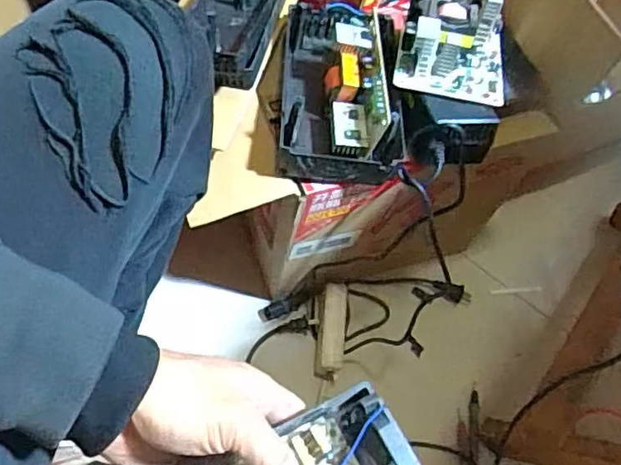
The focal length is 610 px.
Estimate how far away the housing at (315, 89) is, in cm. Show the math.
Edges: (340, 3), (340, 183)
True size ≈ 19.3 cm
Size in pixels = 183 - 3 = 180 px
Distance from the camera = focal length * true size / size in pixels = 610 * 19.3 / 180 = 65.4 cm
